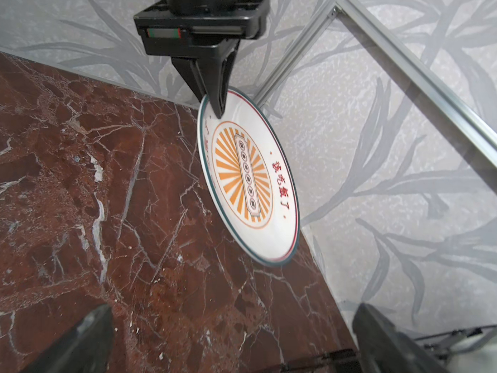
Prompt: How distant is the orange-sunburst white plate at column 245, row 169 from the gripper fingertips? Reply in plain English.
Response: Something like 21.1 centimeters.

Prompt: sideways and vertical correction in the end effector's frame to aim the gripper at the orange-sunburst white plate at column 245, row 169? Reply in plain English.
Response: Move 2.1 centimeters to the right and 3.9 centimeters down.

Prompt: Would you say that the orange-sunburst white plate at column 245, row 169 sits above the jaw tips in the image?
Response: Yes.

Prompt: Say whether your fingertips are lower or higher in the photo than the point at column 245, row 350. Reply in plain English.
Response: The fingertips are higher in the photo.

